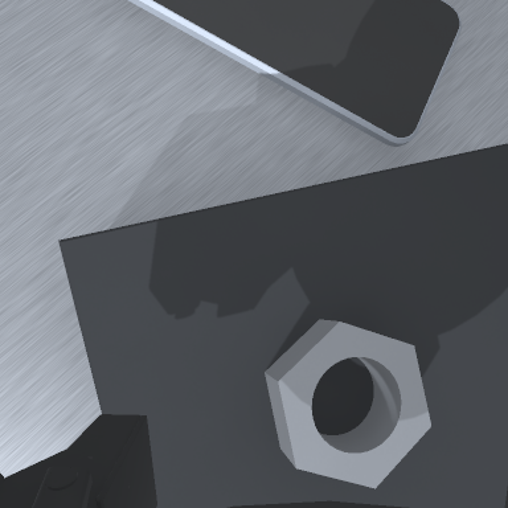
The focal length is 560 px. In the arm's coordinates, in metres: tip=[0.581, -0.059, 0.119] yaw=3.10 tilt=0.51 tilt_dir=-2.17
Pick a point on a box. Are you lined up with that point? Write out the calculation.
Box: pixel (306, 262)
Spot straight below the gripper: (291, 425)
Offset right in the picture ≈ 0.008 m
Offset up in the picture ≈ 0.043 m
Picture right, in the arm's axes = (cos(yaw), sin(yaw)) = (cos(3.10), sin(3.10)) = (-0.999, 0.042)
Picture up, in the arm's axes = (-sin(yaw), cos(yaw)) = (-0.042, -0.999)
Move = offset right × picture right + offset up × picture up = 0.008 × (-0.999, 0.042) + 0.043 × (-0.042, -0.999) = (-0.010, -0.043) m
New position = tip + move = (0.581, -0.059) + (-0.010, -0.043) = (0.571, -0.102) m
Distance to move = √((-0.010)² + (-0.043)²) = 0.044 m
Lined up (within 0.02 m)? 0.044 ≥ 0.02, so no
